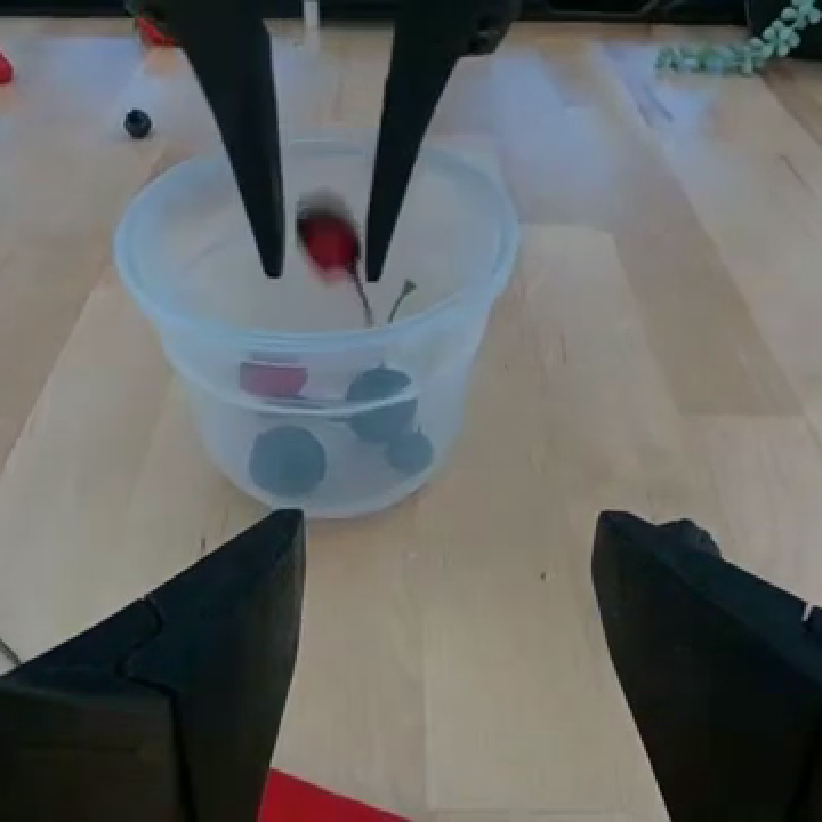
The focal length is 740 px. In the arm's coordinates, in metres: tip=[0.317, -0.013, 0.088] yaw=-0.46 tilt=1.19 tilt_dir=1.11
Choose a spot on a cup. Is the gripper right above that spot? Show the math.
Cup: at (313, 377)
Going straight down, the gripper lands at: (427, 800)
Gap right in the image ~ -0.027 m
Gap up in the image ~ 0.063 m
Image right, in the arm's axes = (cos(yaw), sin(yaw)) = (cos(-0.46), sin(-0.46)) = (0.896, -0.444)
Image up, in the arm's axes = (-sin(yaw), cos(yaw)) = (0.444, 0.896)
Move = gap right * image right + gap up * image up = -0.027 * (0.896, -0.444) + 0.063 * (0.444, 0.896) = (0.004, 0.068) m
Goal = tip + move = (0.317, -0.013) + (0.004, 0.068) = (0.321, 0.055) m
Length of the move = sqrt(0.004**2 + 0.068**2) = 0.068 m
Lined up (within 0.02 m)? 0.068 >= 0.02, so no
